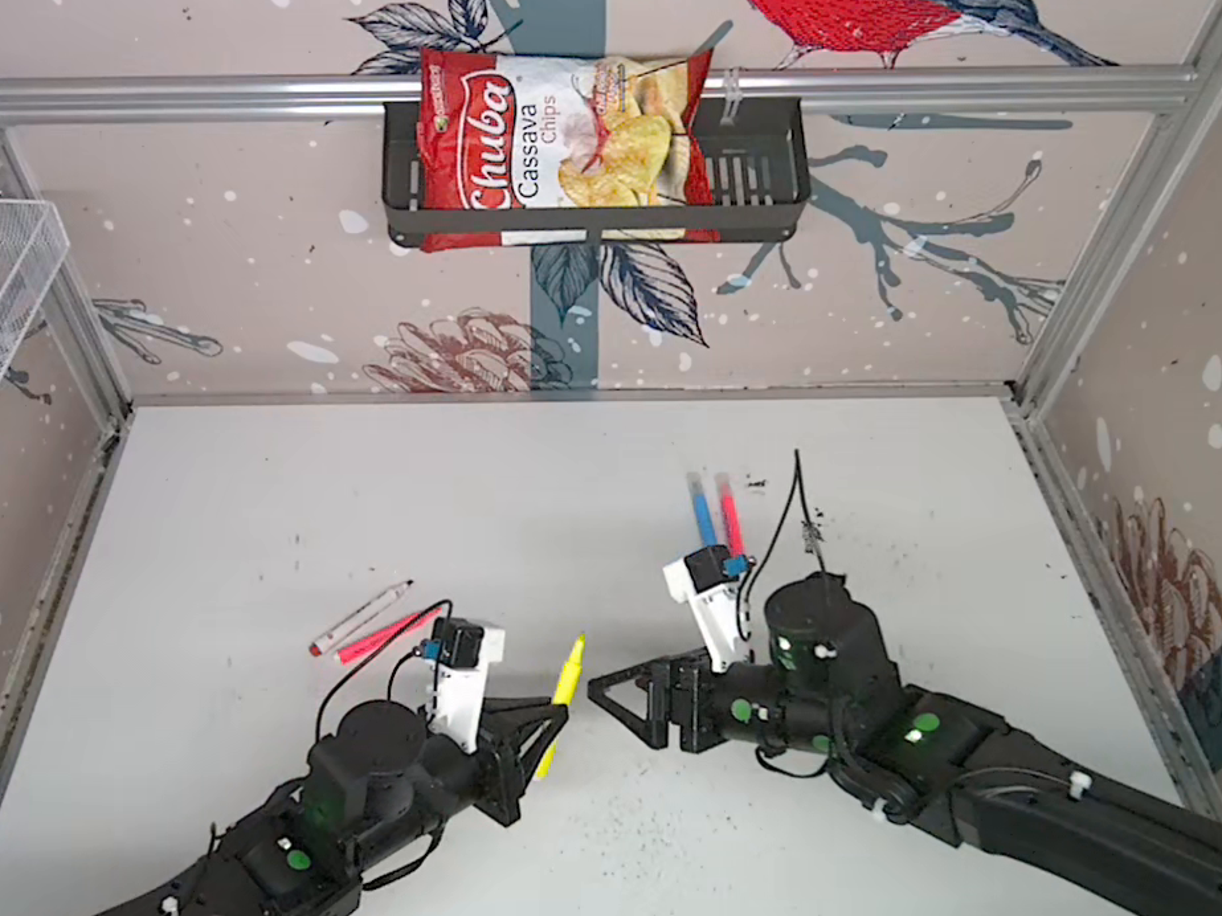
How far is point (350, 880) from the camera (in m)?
0.62
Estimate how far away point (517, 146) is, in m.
0.90
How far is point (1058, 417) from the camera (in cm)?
126.1
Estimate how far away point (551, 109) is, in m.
0.87
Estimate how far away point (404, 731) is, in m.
0.62
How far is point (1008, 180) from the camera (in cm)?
104.9
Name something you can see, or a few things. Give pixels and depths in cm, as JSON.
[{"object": "black wire basket", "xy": [759, 152], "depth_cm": 96.1}, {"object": "red cassava chips bag", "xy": [503, 127], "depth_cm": 89.0}]
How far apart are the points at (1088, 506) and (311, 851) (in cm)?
101.0
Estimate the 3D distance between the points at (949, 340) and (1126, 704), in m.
0.48
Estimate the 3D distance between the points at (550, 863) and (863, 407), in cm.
71.9
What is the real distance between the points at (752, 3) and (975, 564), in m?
0.63
